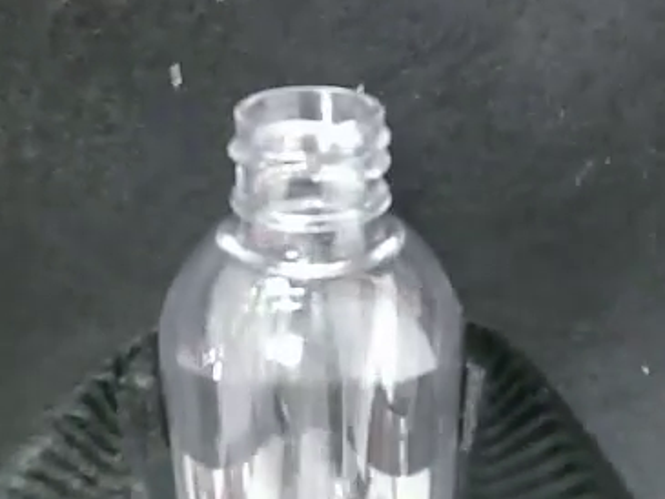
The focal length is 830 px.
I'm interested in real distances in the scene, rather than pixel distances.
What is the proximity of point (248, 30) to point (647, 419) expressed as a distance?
0.103 meters

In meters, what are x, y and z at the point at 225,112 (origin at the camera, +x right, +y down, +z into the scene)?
(-0.017, -0.022, 0.131)

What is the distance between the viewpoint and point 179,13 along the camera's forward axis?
123mm

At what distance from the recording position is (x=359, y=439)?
112mm

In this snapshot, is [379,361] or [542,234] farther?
[542,234]

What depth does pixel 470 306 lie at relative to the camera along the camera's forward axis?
0.148 meters

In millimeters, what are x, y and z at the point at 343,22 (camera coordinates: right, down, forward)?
(2, -34, 123)

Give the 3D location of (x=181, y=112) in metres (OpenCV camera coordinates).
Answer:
(-0.024, -0.022, 0.131)

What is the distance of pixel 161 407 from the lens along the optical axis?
0.392ft

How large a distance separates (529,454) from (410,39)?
6.2 cm

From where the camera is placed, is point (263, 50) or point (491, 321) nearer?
point (263, 50)

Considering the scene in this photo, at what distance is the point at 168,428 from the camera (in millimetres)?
118

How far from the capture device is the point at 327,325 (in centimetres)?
11.0

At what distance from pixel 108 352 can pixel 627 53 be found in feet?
0.341

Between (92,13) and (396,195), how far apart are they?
0.182 ft

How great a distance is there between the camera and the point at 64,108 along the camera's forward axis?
131 millimetres

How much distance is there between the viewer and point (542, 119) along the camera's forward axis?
130mm

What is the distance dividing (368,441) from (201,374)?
2.5 centimetres

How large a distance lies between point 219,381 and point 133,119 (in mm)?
47

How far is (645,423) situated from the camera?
159 millimetres
